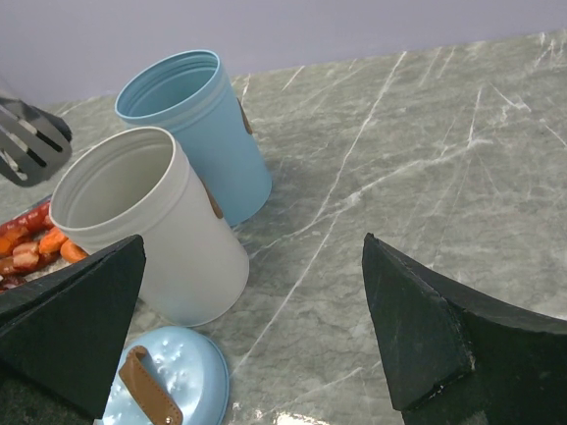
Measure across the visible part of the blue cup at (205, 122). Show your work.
Real size ≈ 17.8 cm
Edges: (148, 68), (271, 185)
Size in the image = √((271 - 148)² + (185 - 68)²) = 170 px
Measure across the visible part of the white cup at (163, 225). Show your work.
Real size ≈ 18.1 cm
Edges: (85, 154), (239, 295)
Size in the image = √((239 - 85)² + (295 - 154)²) = 209 px
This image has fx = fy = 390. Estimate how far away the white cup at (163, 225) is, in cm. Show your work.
Distance from the camera = focal length · real size / size in the image = 390 · 18.1 / 209 = 33.8 cm
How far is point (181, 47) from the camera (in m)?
0.64
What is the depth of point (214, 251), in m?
0.32
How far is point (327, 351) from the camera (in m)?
0.30
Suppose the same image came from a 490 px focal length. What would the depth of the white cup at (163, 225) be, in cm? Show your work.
Distance from the camera = focal length · real size / size in the image = 490 · 18.1 / 209 = 42.4 cm
